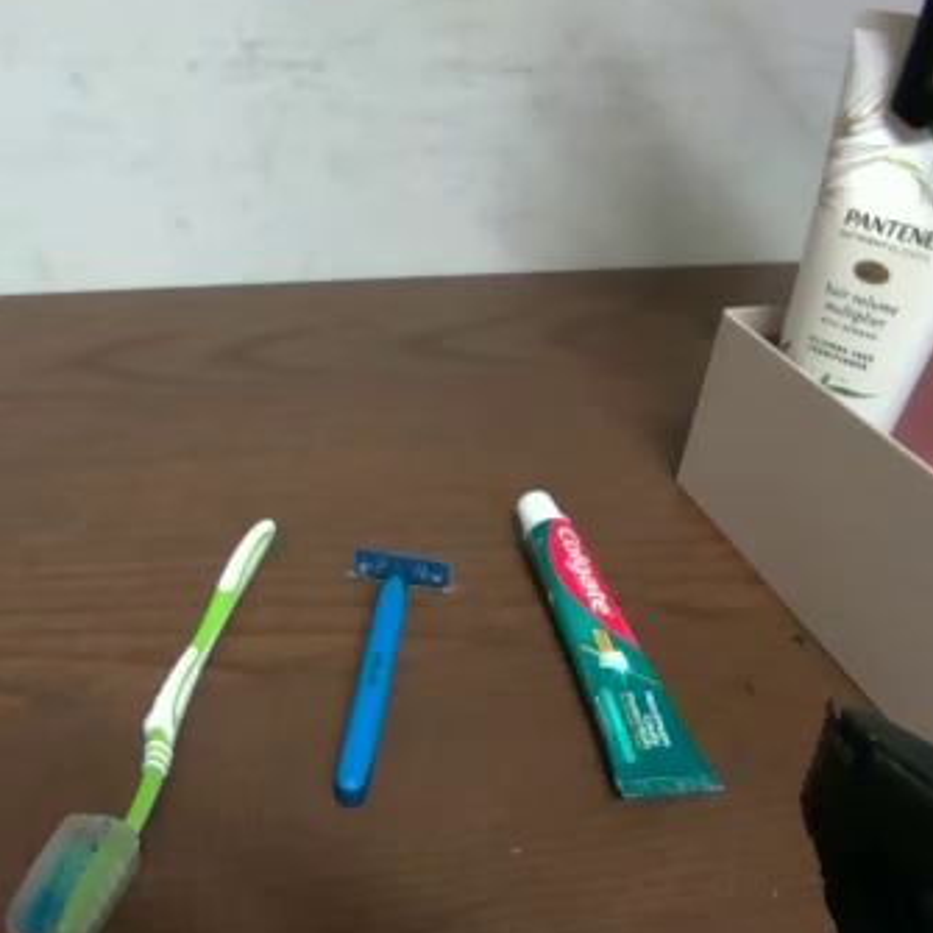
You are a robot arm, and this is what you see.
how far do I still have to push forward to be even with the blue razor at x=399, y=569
0.235 meters.

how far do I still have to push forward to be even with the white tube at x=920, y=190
0.242 meters.

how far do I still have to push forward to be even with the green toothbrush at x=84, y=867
0.099 meters.

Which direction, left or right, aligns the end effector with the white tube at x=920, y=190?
Right.

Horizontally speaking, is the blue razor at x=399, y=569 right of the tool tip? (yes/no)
Yes.

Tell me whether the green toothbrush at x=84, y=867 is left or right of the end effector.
Left.

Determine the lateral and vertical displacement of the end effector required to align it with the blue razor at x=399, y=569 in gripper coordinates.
0.015 meters right / 0.135 meters down.

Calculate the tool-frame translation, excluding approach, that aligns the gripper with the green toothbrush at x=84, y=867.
0.075 meters left / 0.141 meters down.

